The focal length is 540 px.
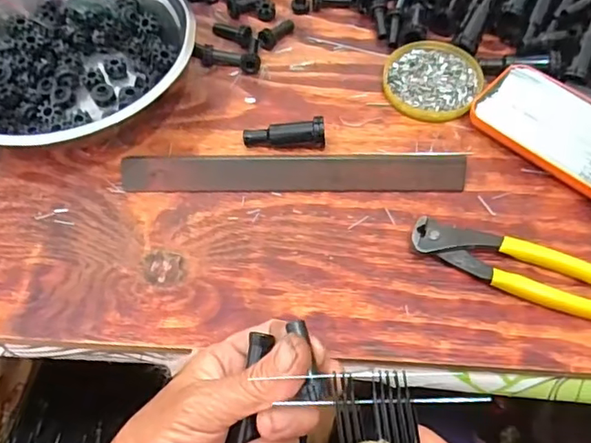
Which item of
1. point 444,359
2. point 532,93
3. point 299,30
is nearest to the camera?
point 444,359

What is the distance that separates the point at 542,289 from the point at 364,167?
0.155 meters

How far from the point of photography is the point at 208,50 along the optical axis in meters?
0.489

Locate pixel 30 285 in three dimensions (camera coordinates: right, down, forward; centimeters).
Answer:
(-19.2, 4.7, 39.0)

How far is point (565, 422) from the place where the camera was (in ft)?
3.305

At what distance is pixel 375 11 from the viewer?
1.692 feet

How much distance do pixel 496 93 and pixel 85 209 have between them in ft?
1.149

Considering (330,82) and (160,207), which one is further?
(330,82)

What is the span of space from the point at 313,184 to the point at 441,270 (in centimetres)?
11.8

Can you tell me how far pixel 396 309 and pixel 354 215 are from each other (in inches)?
3.19

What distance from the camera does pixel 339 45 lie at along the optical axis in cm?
51.2

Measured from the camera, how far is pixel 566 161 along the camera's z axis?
0.418 meters

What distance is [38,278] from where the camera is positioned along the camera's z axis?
1.286ft

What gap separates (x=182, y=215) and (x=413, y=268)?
17.9 centimetres

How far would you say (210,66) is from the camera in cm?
49.4

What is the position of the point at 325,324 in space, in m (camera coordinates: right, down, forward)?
(0.021, 0.071, 0.369)

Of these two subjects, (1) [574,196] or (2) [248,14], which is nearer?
(1) [574,196]

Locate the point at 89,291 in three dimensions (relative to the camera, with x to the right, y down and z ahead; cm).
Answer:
(-14.8, 5.0, 38.6)

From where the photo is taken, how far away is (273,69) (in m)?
0.494

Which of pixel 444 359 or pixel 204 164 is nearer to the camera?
pixel 444 359

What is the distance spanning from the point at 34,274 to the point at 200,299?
12.6cm

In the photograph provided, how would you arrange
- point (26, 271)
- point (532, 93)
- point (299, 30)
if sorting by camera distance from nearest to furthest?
point (26, 271) < point (532, 93) < point (299, 30)

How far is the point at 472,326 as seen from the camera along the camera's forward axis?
0.367 meters
